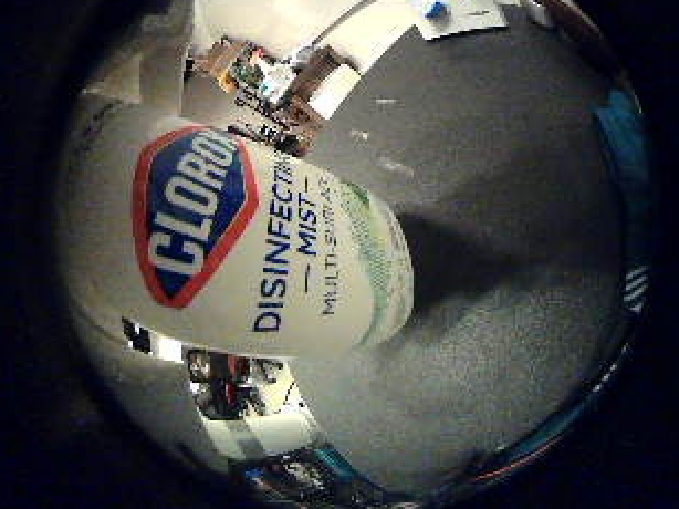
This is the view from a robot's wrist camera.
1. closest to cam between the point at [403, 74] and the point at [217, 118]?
The point at [403, 74]
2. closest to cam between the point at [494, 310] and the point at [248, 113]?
The point at [494, 310]
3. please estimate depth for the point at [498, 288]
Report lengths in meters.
0.077 m
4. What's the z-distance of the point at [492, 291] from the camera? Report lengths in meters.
0.080 m
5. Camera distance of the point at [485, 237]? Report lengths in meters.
0.085 m
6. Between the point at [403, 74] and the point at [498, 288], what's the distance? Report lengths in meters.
0.308 m
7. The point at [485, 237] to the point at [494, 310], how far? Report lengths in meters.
0.049 m
